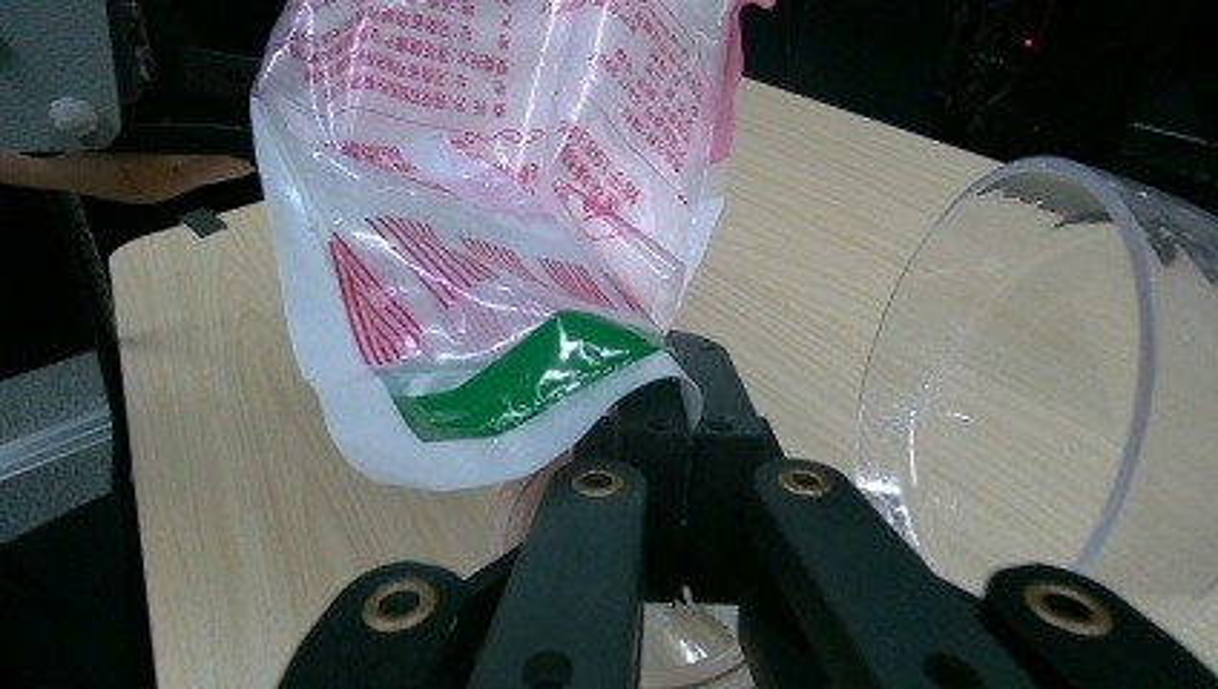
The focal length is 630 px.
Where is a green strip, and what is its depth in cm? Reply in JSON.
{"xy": [575, 348], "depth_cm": 8.6}
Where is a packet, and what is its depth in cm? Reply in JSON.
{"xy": [492, 136], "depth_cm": 10.8}
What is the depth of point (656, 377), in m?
0.088
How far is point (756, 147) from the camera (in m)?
0.529
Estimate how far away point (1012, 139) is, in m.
1.737
